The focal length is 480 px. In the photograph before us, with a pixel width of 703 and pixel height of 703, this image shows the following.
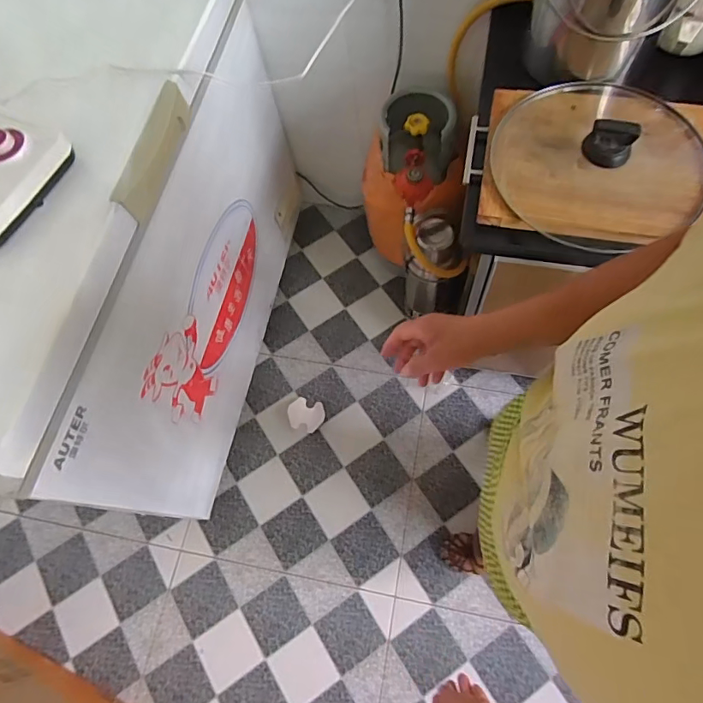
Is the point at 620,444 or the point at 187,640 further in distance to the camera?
the point at 187,640

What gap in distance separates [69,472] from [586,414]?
76.2 cm

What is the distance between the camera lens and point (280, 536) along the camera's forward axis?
135.2cm

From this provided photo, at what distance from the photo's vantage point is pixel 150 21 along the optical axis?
1.032 meters

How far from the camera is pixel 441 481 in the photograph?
1.365m

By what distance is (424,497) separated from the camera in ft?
4.446

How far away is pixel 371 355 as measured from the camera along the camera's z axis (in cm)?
151.0

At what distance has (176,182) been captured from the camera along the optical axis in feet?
3.817

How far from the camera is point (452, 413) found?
1.423 m

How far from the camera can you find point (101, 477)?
0.842 metres

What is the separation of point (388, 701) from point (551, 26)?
1505 millimetres

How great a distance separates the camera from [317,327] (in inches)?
62.10

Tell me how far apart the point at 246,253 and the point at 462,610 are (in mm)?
1090

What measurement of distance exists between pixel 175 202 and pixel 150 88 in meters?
0.309

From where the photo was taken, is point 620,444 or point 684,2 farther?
point 684,2

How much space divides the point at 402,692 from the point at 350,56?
1.560 m

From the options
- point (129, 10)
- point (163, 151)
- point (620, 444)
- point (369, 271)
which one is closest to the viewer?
point (620, 444)

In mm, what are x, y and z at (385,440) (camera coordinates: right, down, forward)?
(102, 260, 1415)

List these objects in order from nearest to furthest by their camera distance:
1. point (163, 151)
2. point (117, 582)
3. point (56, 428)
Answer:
point (56, 428), point (163, 151), point (117, 582)

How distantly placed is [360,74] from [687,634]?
4.245 ft

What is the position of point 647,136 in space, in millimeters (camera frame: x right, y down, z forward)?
(494, -358, 776)

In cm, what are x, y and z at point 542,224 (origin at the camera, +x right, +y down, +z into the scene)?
(30.0, -19.9, 74.1)

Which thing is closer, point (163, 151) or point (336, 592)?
point (163, 151)
